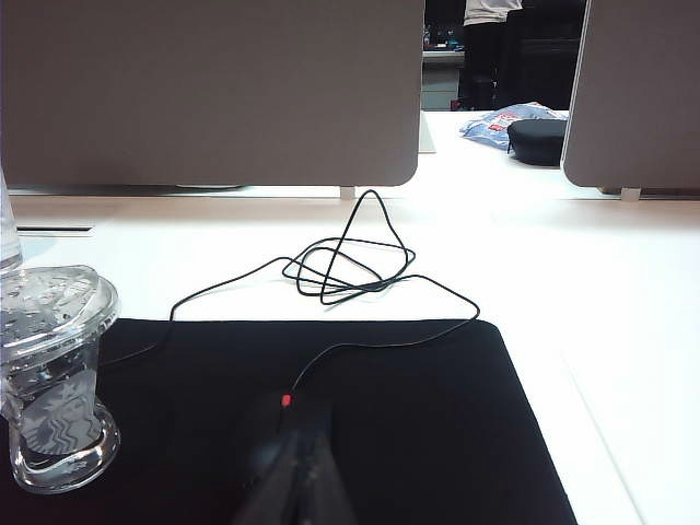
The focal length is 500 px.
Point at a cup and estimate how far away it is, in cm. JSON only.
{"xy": [49, 376], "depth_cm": 23.8}
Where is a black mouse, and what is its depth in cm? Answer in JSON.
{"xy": [273, 431], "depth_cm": 28.1}
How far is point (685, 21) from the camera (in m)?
0.591
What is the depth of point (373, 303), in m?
0.465
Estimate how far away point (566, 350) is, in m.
0.395
